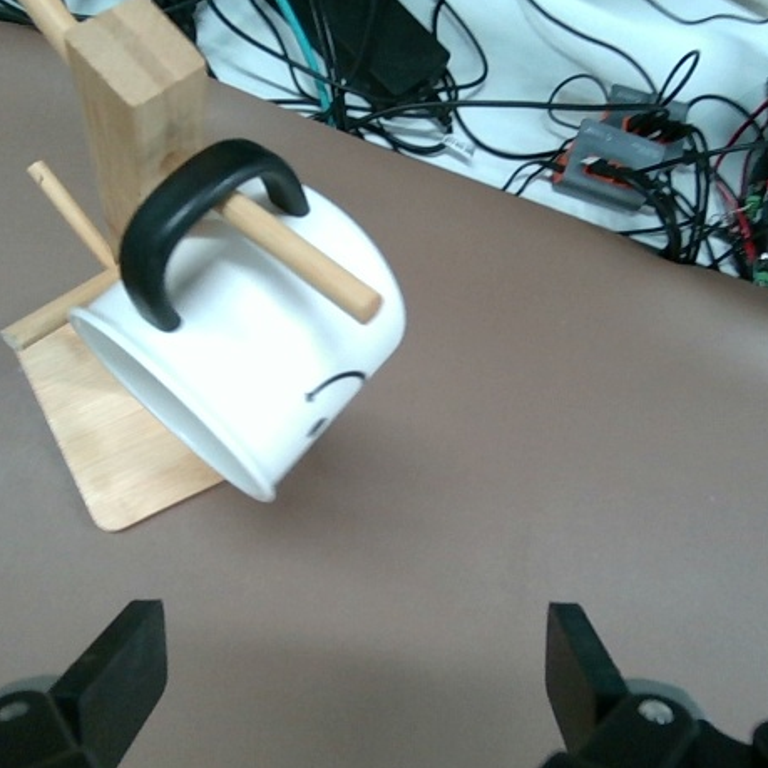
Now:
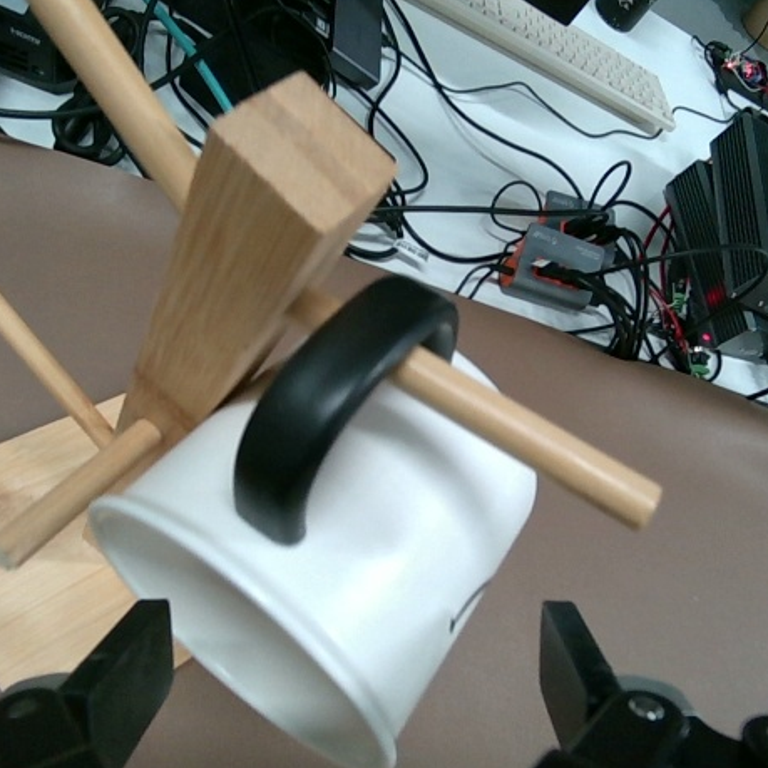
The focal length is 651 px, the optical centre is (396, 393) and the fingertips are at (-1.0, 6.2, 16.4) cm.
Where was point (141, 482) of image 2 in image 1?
[98, 298]
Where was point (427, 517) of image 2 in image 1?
[273, 321]
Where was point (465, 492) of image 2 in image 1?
[304, 307]
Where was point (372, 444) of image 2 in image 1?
[233, 270]
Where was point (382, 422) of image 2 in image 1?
[244, 256]
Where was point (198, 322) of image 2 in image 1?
[114, 177]
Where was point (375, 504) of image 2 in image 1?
[233, 310]
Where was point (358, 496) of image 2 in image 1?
[221, 304]
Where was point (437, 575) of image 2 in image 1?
[286, 359]
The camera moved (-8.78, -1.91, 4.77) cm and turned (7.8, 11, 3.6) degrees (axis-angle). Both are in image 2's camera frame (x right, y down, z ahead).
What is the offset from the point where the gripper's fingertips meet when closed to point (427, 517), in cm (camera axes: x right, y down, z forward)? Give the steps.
Same point in image 1: (273, 321)
Lens distortion: small
Without the rotation = (273, 321) rotated by (-7.8, -11, -3.6) degrees = (136, 421)
Shift in x = 136 − 427 = -291 px
Pixels from centre = 136 − 396 = -260 px
Depth = (focal length × move right − pixels from centre × move ahead) / shift = (651 × (-8.78) − (-260) × 4.77) / (-291) = (-5715.78 − (-1240.2)) / (-291) = -4475.58 / (-291) = 15.4 cm
Right of the camera = (x − centre x) × depth / focal length = (427 − 396) × 15.4 / 651 = 0.7 cm
Down from the camera = (y − centre y) × depth / focal length = (517 − 393) × 15.4 / 651 = 2.9 cm
Offset = (right, down, depth) − fingertips = (0.7, 2.9, 15.4) − (-1.0, 6.2, 16.4) = (1.7, -3.3, -1.0) cm
Would closing now pinch that exact spot? no
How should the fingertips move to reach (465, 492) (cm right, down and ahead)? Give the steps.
Same point in image 1: (304, 307)
Lens distortion: small
Without the rotation = (304, 307) rotated by (-7.8, -11, -3.6) degrees = (170, 405)
Shift in x = 170 − 465 = -295 px
Pixels from centre = 170 − 396 = -226 px
Depth = (focal length × move right − pixels from centre × move ahead) / shift = (651 × (-8.78) − (-226) × 4.77) / (-295) = (-5715.78 − (-1078.02)) / (-295) = -4637.76 / (-295) = 15.7 cm
Right of the camera = (x − centre x) × depth / focal length = (465 − 396) × 15.7 / 651 = 1.7 cm
Down from the camera = (y − centre y) × depth / focal length = (492 − 393) × 15.7 / 651 = 2.4 cm
Offset = (right, down, depth) − fingertips = (1.7, 2.4, 15.7) − (-1.0, 6.2, 16.4) = (2.7, -3.8, -0.7) cm
Would closing now pinch that exact spot? no
